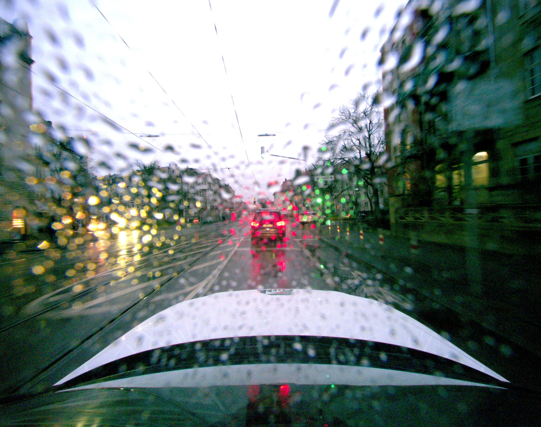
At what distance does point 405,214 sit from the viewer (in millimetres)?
9516

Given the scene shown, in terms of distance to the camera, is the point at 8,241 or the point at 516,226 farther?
the point at 8,241

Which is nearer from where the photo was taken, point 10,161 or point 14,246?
point 14,246

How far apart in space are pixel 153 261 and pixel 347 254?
6.75 metres

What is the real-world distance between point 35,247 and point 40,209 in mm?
7631

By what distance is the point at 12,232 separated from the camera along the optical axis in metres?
15.7

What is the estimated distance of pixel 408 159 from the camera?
1686 cm

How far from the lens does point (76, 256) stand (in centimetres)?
904

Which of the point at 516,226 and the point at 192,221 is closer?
the point at 516,226

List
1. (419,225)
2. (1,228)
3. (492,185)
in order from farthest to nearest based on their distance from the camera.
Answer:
1. (1,228)
2. (492,185)
3. (419,225)

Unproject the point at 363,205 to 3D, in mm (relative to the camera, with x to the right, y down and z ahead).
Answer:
(26617, -1924, 60216)

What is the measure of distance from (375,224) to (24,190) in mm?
27712

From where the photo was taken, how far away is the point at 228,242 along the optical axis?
10.7m

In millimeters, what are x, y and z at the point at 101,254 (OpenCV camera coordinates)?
(-7765, 1874, 9080)

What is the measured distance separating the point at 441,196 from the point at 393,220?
7.11 metres

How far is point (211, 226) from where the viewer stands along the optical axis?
27337 millimetres

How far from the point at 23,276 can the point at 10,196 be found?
55.0 ft

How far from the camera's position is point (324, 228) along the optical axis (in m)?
18.2

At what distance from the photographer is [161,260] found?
23.1ft

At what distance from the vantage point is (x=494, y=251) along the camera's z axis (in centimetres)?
583

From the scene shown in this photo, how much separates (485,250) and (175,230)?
27.2 metres

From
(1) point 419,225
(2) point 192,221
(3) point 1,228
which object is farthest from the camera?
(2) point 192,221

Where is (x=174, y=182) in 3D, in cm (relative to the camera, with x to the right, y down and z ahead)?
(-3492, -1012, 7057)
